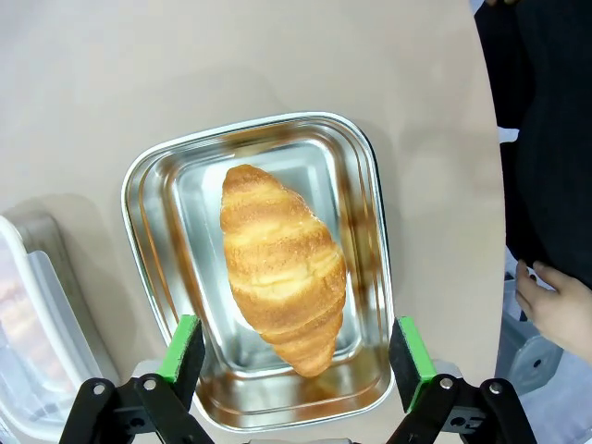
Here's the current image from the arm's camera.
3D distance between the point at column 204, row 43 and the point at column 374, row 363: 0.238 meters
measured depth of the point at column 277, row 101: 0.197 meters
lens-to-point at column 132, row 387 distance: 0.087 meters
